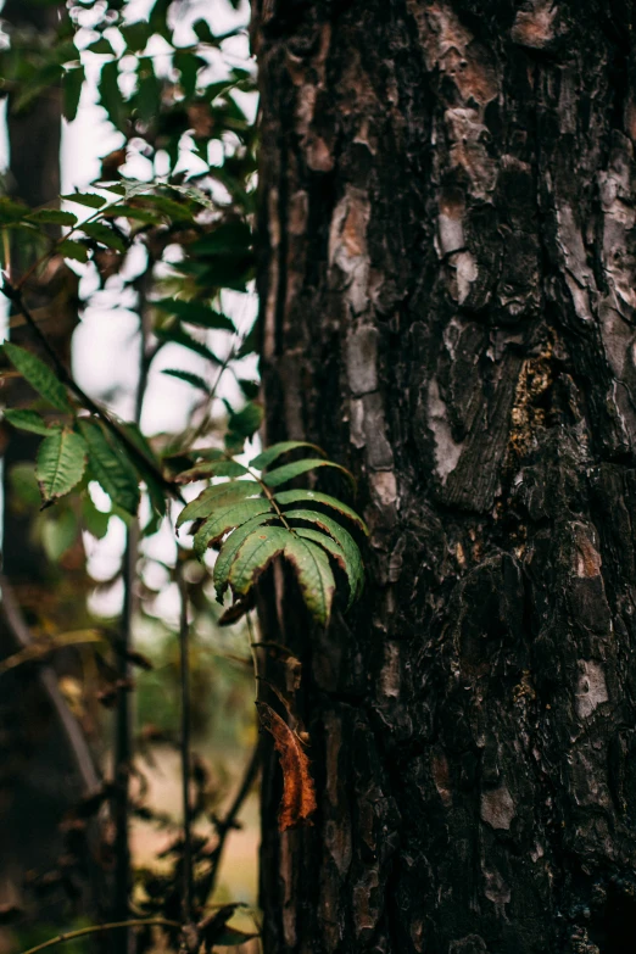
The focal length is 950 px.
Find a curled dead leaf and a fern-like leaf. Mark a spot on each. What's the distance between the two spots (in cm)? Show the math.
Curled dead leaf: at (291, 770), depth ≈ 48.5 cm
Fern-like leaf: at (272, 526), depth ≈ 47.3 cm
Offset across the image ≈ 12.5 cm
Depth offset = 48.5 - 47.3 = 1.2 cm
Total distance = √(offset across the image² + depth offset²) = √(12.5² + 1.2²) = 12.6 cm
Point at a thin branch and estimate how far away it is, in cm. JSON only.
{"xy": [126, 743], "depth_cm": 81.5}
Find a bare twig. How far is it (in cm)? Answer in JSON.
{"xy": [187, 753], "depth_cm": 65.1}
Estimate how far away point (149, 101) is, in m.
0.743
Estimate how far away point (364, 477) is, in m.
0.537
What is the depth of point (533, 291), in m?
0.518
